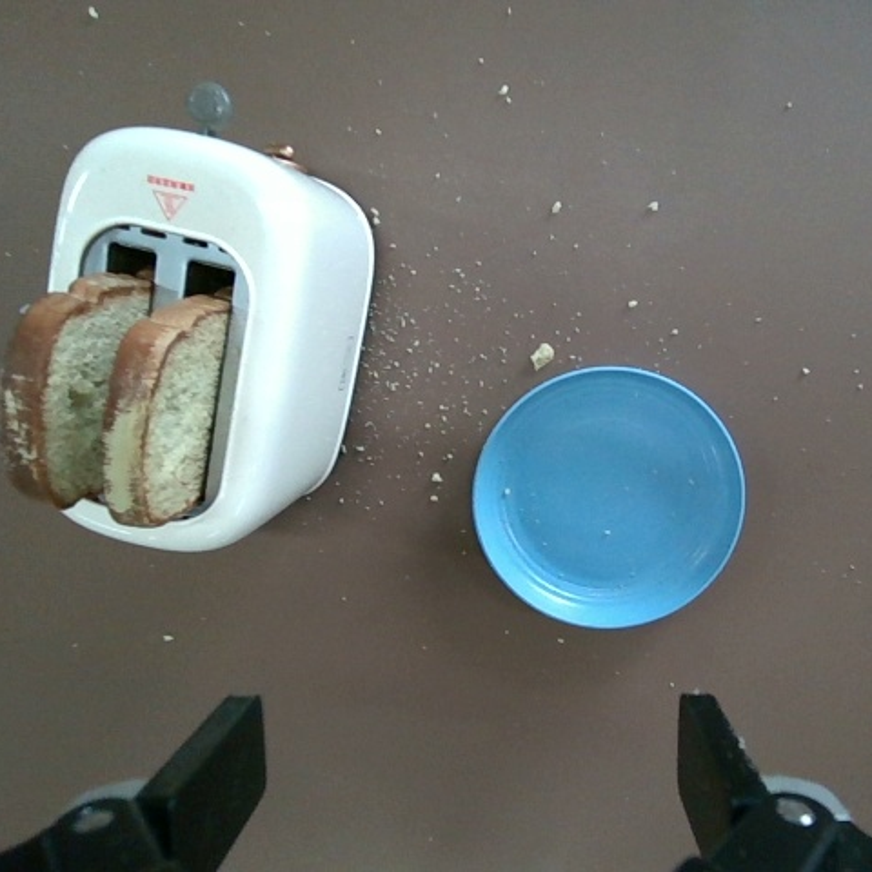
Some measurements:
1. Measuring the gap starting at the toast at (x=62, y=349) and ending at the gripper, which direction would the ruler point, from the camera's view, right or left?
right
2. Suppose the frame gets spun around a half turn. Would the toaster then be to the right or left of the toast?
left
